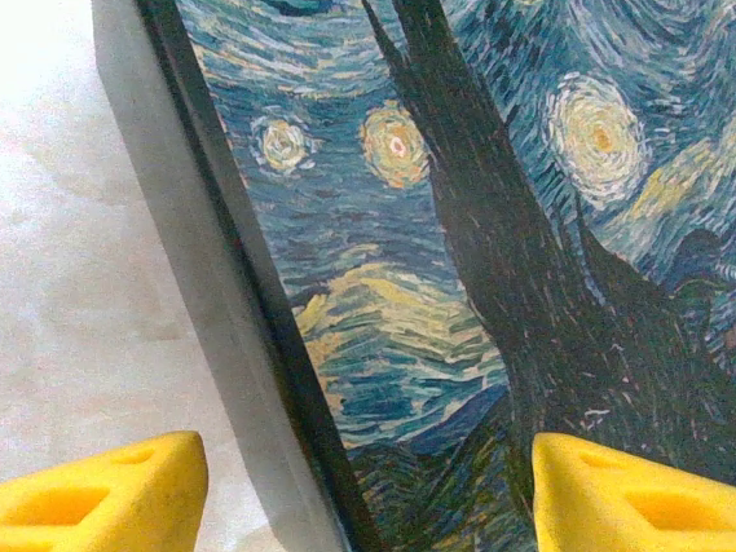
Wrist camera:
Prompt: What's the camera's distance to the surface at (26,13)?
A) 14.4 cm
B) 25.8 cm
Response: A)

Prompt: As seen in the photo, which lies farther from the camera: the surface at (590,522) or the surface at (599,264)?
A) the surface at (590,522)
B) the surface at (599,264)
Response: B)

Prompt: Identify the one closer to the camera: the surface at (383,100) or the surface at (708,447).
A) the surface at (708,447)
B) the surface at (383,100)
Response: B)

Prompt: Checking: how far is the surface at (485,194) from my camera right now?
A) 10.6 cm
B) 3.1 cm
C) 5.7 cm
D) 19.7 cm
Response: A)

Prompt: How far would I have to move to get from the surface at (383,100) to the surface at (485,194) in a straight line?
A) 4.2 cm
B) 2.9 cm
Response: B)

